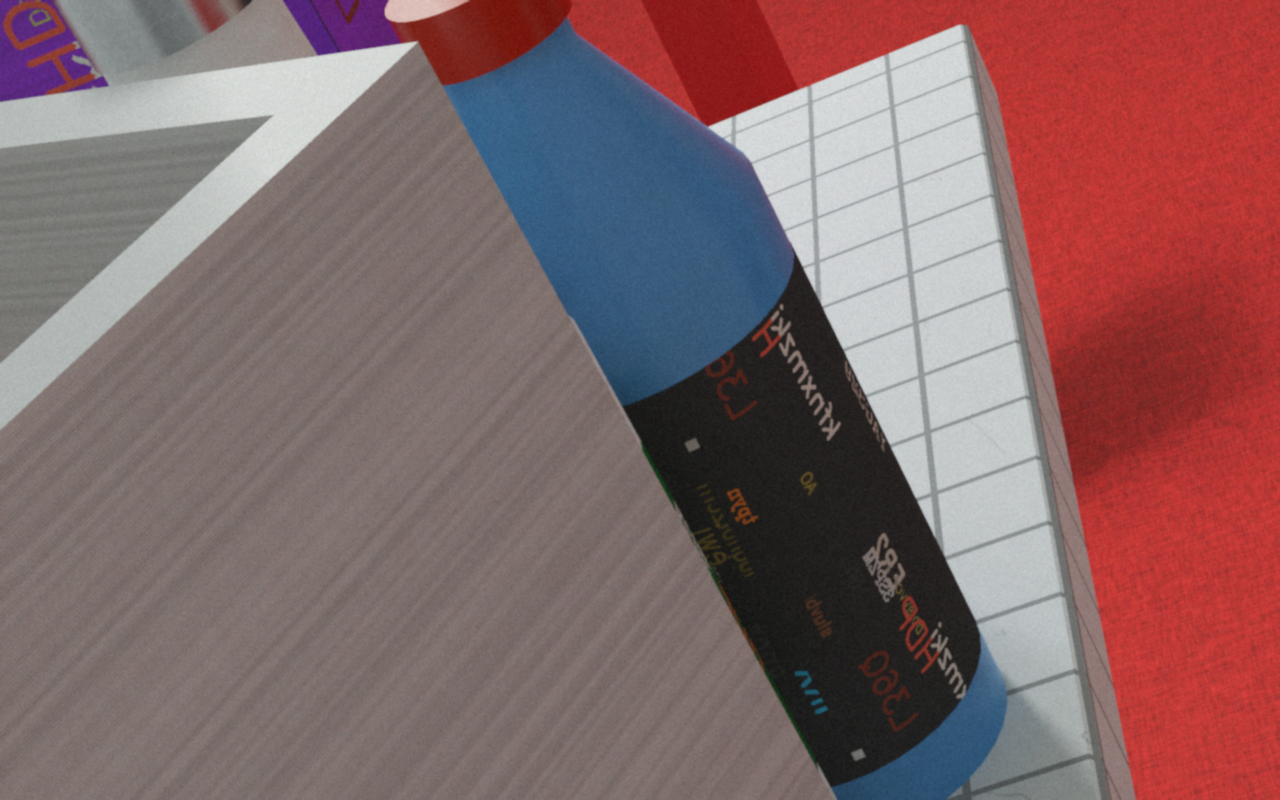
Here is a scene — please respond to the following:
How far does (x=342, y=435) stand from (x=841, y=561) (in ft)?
0.627

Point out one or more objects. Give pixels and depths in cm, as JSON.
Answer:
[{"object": "bottle", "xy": [730, 392], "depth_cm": 44.1}]

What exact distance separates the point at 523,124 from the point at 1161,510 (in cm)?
150.7

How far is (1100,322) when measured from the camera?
212.6 cm

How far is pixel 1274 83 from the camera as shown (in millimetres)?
2333

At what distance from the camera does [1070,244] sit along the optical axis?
2.256m

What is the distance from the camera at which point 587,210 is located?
428mm

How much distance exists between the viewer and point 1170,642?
1742mm

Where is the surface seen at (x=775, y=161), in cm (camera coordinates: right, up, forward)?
(4.2, 7.3, 76.4)

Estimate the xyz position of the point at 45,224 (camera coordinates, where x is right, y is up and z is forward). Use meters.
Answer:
(-0.082, 0.024, 0.343)

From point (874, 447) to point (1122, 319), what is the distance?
5.536ft

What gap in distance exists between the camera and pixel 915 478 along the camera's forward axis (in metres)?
0.586

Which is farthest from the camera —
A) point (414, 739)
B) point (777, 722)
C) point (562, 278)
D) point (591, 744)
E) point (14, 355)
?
point (562, 278)

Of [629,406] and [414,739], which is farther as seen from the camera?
[629,406]

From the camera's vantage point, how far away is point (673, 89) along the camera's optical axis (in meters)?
2.975

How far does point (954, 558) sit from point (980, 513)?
1.5 centimetres

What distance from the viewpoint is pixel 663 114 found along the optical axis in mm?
439

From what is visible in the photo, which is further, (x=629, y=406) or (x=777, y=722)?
(x=629, y=406)
